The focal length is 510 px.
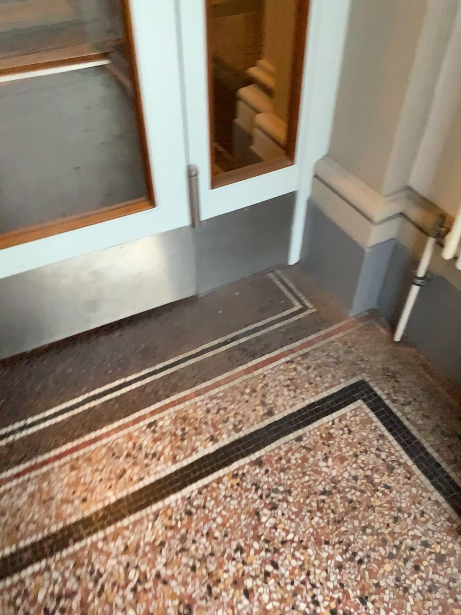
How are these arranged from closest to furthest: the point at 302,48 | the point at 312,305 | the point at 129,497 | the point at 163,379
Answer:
the point at 129,497
the point at 302,48
the point at 163,379
the point at 312,305

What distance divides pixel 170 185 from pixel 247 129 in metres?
0.71

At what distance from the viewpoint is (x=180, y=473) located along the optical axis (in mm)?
1332

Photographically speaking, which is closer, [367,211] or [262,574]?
[262,574]

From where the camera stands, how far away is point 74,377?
1.55 meters

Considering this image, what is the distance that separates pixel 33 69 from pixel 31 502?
2870 mm

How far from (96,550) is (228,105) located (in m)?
1.73

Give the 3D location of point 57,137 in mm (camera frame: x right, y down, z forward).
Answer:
(-879, -838, 2604)

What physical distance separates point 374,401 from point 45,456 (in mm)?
935

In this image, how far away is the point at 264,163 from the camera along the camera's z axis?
5.28 ft

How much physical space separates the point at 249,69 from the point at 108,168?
2.73 ft

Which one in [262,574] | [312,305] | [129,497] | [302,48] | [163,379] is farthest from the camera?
[312,305]

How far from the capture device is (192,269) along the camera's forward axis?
1.70 meters

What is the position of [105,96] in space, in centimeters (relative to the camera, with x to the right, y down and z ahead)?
(-72, -119, 297)

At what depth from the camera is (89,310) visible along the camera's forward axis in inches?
63.6

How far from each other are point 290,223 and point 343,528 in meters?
0.98

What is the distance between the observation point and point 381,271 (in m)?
1.63

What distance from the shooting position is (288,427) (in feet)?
4.70

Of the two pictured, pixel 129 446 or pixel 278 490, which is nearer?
pixel 278 490

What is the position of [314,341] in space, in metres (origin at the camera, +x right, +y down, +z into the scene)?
(0.27, 0.13, 1.64)

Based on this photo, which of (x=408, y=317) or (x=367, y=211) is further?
(x=408, y=317)

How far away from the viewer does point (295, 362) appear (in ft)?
5.20

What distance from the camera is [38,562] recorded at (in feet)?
3.89
